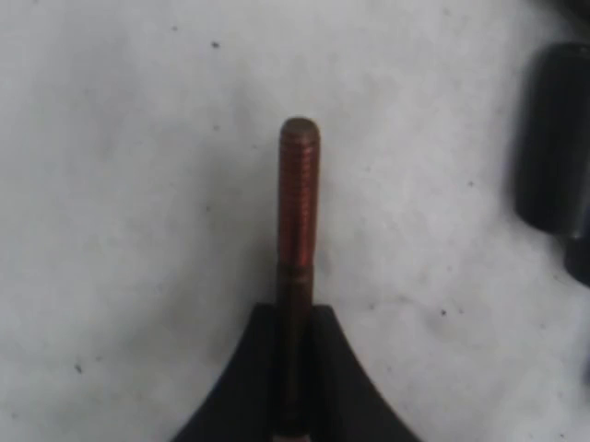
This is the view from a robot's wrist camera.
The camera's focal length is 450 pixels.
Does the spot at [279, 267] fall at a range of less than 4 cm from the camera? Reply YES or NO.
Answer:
NO
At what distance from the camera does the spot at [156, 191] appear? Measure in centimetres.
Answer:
~10.6 cm
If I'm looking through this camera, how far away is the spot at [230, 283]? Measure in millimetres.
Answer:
~117 mm
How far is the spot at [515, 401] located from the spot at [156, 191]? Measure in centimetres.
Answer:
~12.2 cm
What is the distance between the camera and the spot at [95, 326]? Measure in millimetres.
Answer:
~122 mm
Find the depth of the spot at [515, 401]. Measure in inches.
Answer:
~5.5 in
